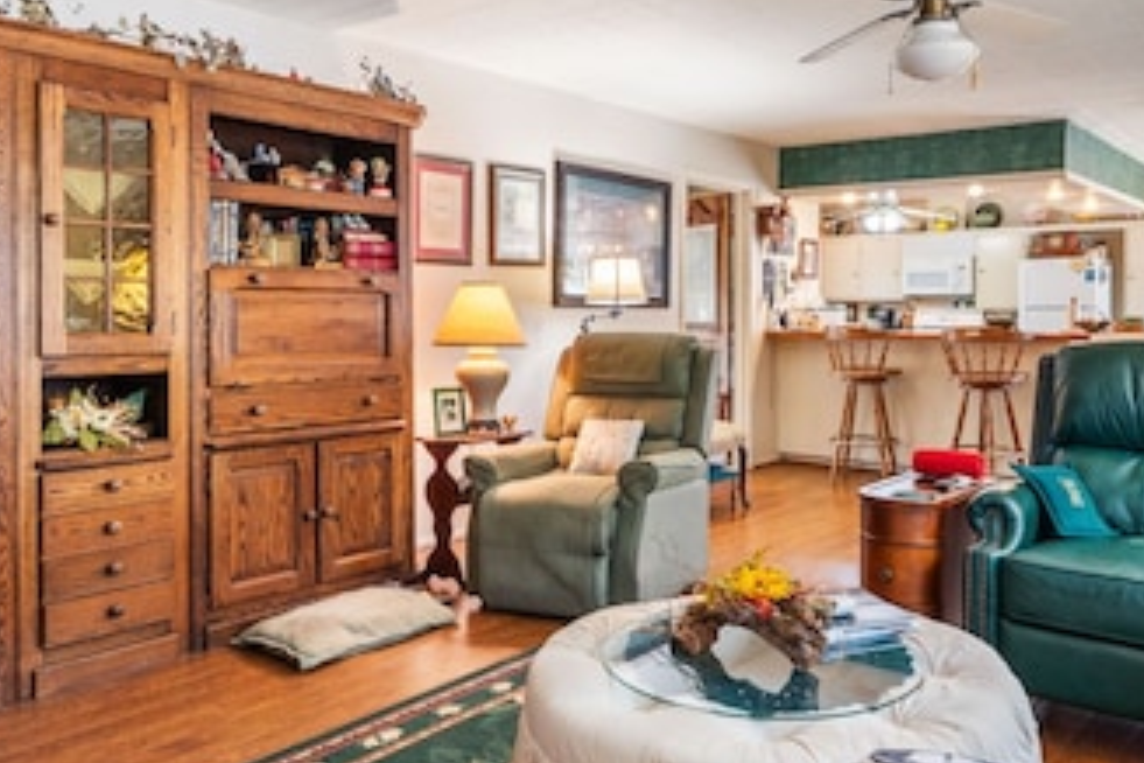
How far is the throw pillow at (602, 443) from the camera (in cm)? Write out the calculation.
Endpoints: (573, 446), (639, 446)
Physical size ≈ 27.6 cm
Size in the image = 639 − 573 = 66 px
Focal length ≈ 1050 px
Depth = focal length × physical size / size in the image = 1050 × 27.6 / 66 = 439.1 cm
